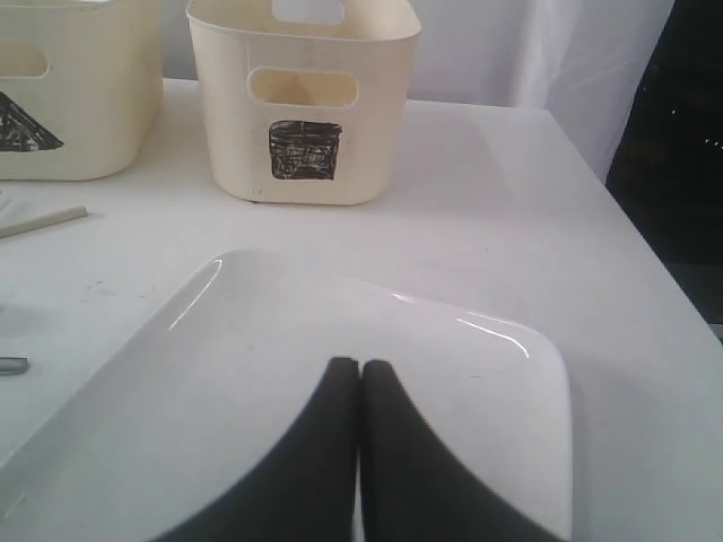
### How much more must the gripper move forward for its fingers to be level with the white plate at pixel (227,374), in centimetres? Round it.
18 centimetres.

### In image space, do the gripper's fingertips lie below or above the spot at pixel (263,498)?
Above.

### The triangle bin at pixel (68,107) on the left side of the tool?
Yes.

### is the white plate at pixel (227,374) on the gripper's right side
No.

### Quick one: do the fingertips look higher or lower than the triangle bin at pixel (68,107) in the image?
Lower.

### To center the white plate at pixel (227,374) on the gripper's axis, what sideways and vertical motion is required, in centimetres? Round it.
Left: 7 centimetres / down: 11 centimetres.

